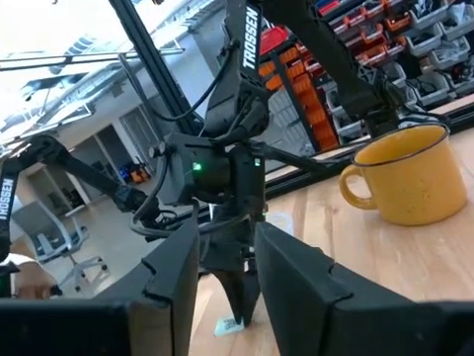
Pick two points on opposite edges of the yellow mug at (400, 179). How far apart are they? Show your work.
Actual span: about 12.8 cm
Edge pixels: (387, 134), (413, 225)
Span in pixels = sqrt((413 - 387)^2 + (225 - 134)^2) = 95 px
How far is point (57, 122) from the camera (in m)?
4.843
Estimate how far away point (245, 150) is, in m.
0.373
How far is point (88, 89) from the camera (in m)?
4.914
